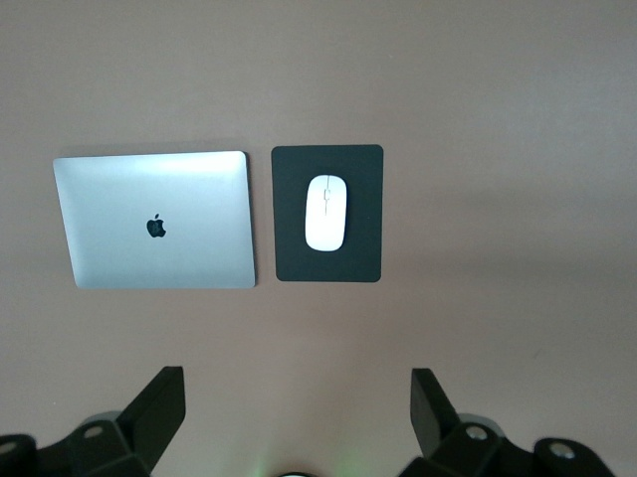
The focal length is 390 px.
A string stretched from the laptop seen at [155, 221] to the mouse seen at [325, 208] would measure 27 cm.
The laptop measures 21 cm across.
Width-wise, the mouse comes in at 6 cm.
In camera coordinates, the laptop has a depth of 60 cm.
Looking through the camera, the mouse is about 56 cm away.
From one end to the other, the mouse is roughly 11 cm.
